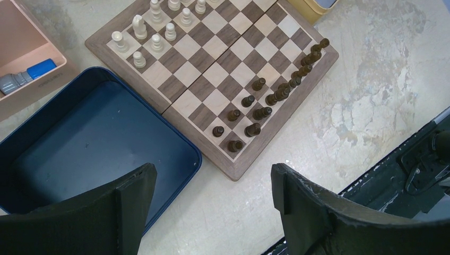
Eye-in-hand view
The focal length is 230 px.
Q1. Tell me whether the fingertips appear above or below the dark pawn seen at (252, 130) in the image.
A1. Below.

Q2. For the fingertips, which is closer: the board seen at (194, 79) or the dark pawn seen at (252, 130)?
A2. The dark pawn.

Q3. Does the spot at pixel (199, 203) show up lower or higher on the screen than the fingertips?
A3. Lower.

